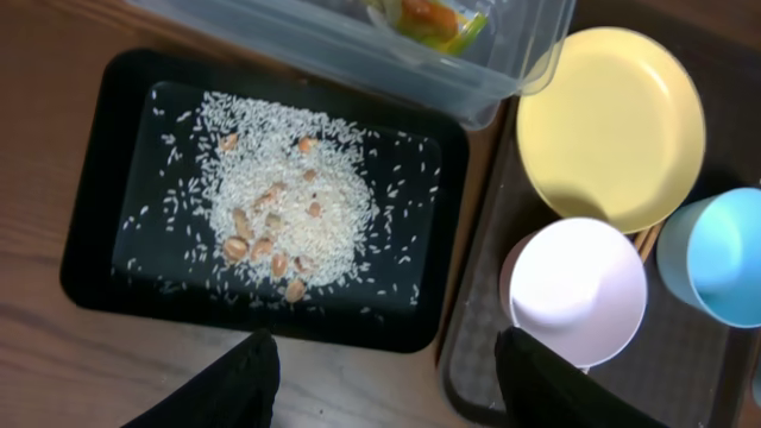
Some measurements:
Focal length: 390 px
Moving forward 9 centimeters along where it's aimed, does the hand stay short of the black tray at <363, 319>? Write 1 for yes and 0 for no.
1
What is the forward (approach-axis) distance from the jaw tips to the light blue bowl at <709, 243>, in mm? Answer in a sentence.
Measured along the approach axis, the fingertips are short of the light blue bowl at <709, 243> by 252 millimeters.
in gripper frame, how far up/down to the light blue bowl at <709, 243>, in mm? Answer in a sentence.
In the gripper's frame, the vertical correction needed to align with the light blue bowl at <709, 243> is 116 millimeters down.
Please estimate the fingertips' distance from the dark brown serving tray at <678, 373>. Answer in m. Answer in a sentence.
From the fingertips, the distance to the dark brown serving tray at <678, 373> comes to 0.413 meters.
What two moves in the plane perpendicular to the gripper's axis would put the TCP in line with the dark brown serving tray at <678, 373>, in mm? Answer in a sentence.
In the gripper's own frame, pointing the fingers straight at the dark brown serving tray at <678, 373> calls for a shift of 285 millimeters right and 228 millimeters down.
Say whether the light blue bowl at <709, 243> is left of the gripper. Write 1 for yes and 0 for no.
0
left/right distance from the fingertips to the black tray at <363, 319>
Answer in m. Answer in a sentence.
Laterally, the black tray at <363, 319> lies away from the gripper tips by 0.017 meters left.
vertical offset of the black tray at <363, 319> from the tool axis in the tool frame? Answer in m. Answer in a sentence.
The TCP, moving up or down in the end effector's frame to center on the black tray at <363, 319>, needs to go 0.150 meters down.
